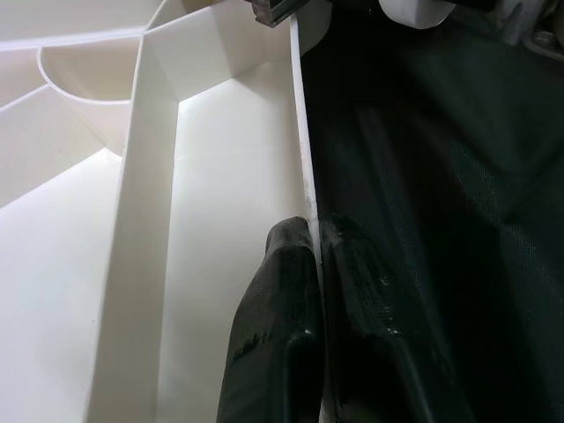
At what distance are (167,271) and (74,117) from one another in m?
0.093

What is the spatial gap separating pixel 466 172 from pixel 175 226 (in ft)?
0.475

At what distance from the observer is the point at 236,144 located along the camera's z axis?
16.6cm

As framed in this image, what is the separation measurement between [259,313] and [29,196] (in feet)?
0.543

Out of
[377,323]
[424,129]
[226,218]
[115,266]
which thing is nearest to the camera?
[377,323]

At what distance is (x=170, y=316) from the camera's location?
5.13 inches

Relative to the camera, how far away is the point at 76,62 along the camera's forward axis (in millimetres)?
167

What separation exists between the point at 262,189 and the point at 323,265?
0.080 meters

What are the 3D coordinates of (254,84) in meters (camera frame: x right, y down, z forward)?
(-0.016, -0.063, 0.179)

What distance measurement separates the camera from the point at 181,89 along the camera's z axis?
0.179m

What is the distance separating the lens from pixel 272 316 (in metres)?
0.060

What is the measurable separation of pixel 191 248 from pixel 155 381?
0.160 feet

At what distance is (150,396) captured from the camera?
0.376 feet

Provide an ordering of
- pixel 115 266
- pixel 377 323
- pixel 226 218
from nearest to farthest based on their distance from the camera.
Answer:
pixel 377 323 → pixel 115 266 → pixel 226 218

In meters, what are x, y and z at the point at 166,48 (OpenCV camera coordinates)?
(-0.055, -0.075, 0.165)

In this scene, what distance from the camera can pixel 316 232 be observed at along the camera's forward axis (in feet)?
0.283

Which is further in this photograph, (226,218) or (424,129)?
(424,129)

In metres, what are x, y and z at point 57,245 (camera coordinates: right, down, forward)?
(-0.102, 0.015, 0.159)

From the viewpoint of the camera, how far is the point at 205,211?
151 mm

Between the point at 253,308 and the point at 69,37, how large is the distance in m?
0.178

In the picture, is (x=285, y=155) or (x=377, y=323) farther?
(x=285, y=155)

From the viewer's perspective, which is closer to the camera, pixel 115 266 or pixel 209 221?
pixel 115 266

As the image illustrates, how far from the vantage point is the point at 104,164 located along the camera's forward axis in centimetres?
17.7
